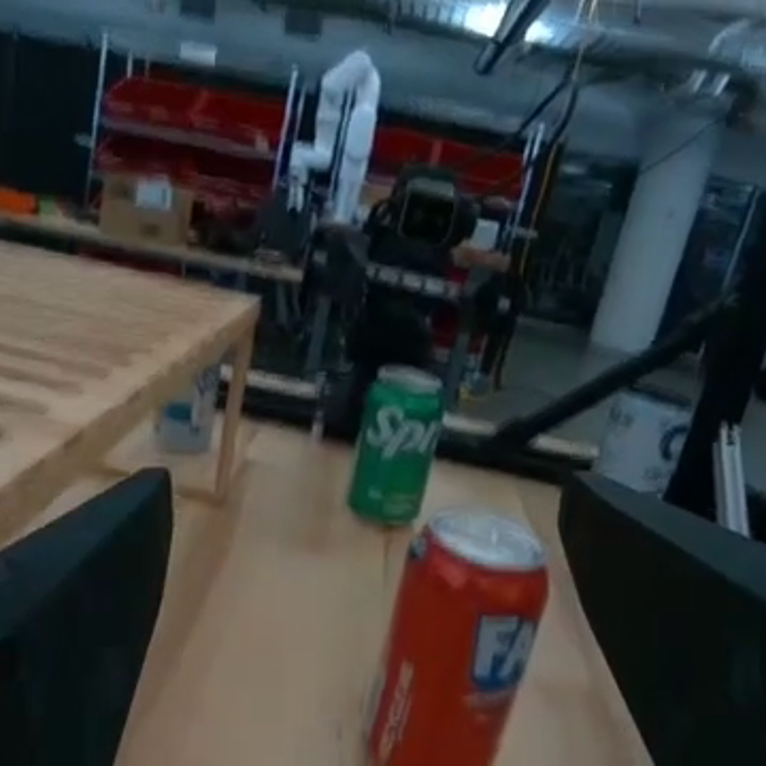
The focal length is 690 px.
Input: What left-right shift would put the TCP in line with the green can at (x=398, y=428)? No need to be exact.
Output: Right by 5 cm
Input: Estimate the left/right move needed to align the gripper with the red can at (x=475, y=575). No need to be exact.
Output: Right by 5 cm
Input: How far above or below the gripper's pointing line does the red can at (x=475, y=575) sit in the in-hand camera? No need to be exact.
Output: Down by 12 cm
Input: Along the gripper's pointing direction, how far is the fingertip plane from the green can at (x=398, y=428)? No need to be exact.
Output: About 41 cm
Input: What's the camera's distance to the red can at (x=475, y=575)? No need to be exact.
Output: About 29 cm
